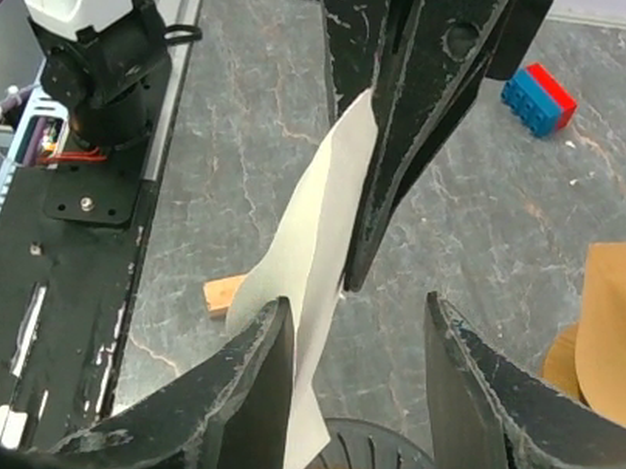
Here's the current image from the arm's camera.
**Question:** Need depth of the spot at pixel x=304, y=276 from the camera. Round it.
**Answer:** 15cm.

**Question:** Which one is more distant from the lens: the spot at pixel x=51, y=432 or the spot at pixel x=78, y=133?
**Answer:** The spot at pixel x=78, y=133.

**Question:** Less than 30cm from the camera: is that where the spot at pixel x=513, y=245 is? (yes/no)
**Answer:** No.

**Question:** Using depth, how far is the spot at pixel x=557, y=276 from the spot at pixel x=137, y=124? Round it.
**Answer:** 38cm.

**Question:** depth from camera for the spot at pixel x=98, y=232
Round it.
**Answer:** 56cm.

